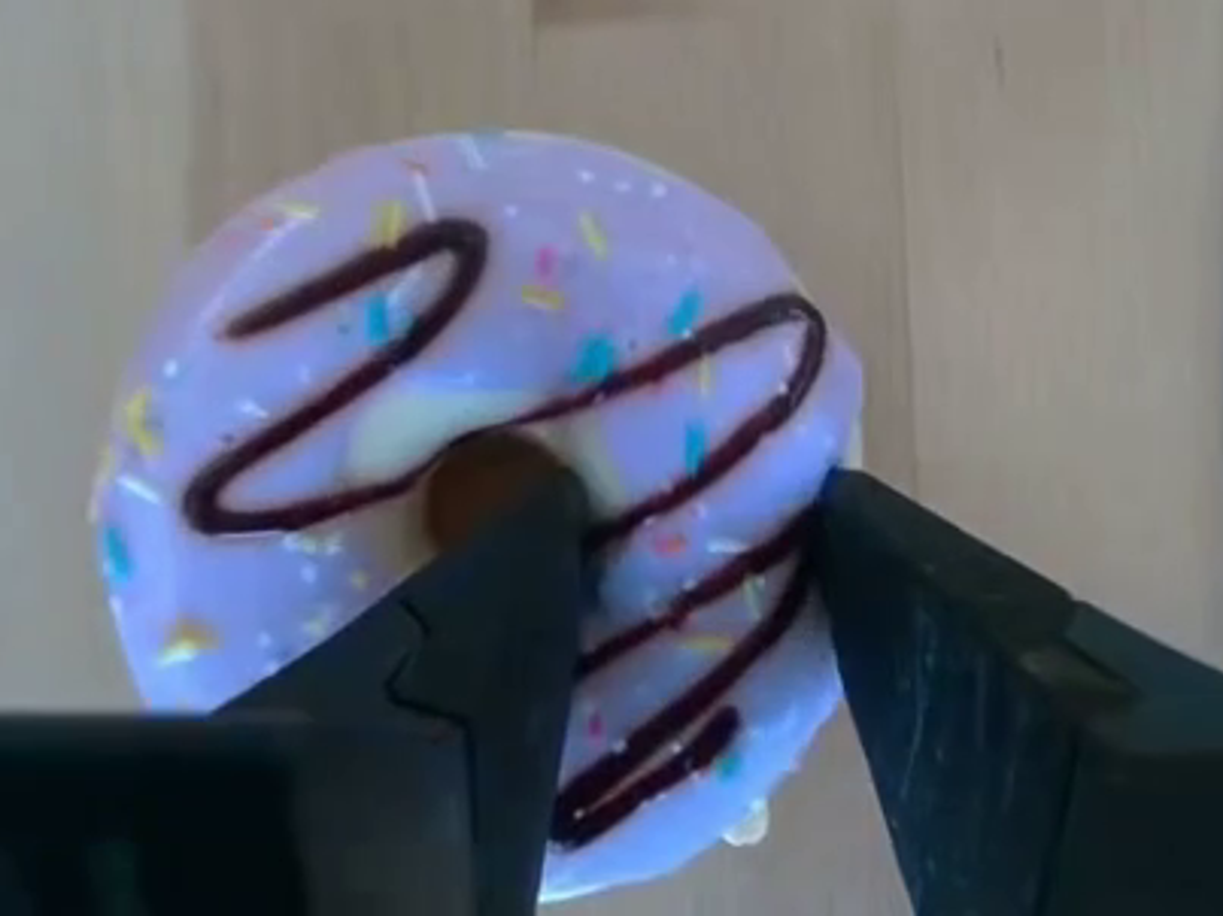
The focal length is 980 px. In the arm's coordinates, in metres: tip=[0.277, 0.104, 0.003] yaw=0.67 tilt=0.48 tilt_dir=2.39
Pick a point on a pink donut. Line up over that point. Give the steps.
Pink donut: at (487, 280)
Going straight down, the gripper lands at: (709, 539)
Error right in the image ≈ -0.022 m
Error up in the image ≈ 0.027 m
Image right, in the arm's axes = (cos(yaw), sin(yaw)) = (cos(0.67), sin(0.67)) = (0.784, 0.621)
Image up, in the arm's axes = (-sin(yaw), cos(yaw)) = (-0.621, 0.784)
Move = error right × image right + error up × image up = -0.022 × (0.784, 0.621) + 0.027 × (-0.621, 0.784) = (-0.034, 0.008) m
Target = tip + move = (0.277, 0.104) + (-0.034, 0.008) = (0.243, 0.112) m
Length of the move = √((-0.034)² + 0.008²) = 0.035 m
Lined up to begin with (within 0.02 m)? 0.035 ≥ 0.02, so no
